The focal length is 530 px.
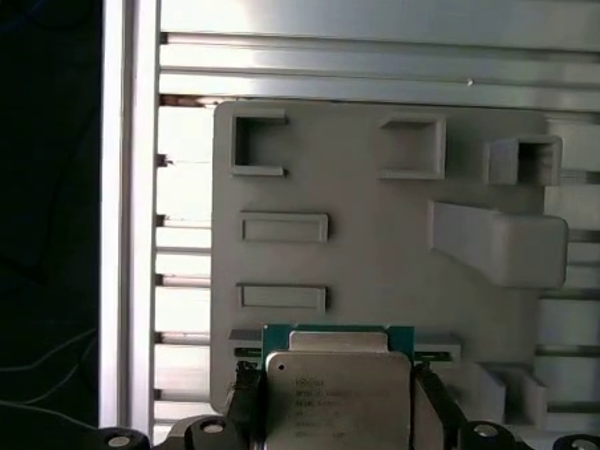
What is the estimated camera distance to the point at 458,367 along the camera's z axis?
13.82 inches

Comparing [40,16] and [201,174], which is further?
[40,16]

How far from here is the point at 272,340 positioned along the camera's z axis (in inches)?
6.07

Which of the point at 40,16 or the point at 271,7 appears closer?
the point at 271,7

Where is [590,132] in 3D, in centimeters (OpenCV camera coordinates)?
(19.2, -6.1, 34.2)

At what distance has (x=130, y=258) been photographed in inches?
14.05

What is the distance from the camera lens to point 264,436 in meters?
0.152

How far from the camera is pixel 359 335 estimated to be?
0.157 metres

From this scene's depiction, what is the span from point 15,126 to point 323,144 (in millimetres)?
1058

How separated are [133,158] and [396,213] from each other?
0.176m

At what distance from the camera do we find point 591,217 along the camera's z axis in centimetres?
34.8

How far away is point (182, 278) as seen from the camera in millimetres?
355

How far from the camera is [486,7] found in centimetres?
33.5

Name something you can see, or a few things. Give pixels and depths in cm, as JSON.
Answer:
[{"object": "grey tray", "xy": [349, 169], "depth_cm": 33.8}, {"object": "cpu", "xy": [337, 414], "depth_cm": 15.1}]

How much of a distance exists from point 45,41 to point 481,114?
110.3 cm

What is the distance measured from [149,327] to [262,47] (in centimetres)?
19.9

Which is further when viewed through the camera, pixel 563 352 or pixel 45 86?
pixel 45 86

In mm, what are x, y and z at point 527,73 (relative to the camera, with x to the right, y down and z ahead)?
(149, -99, 339)
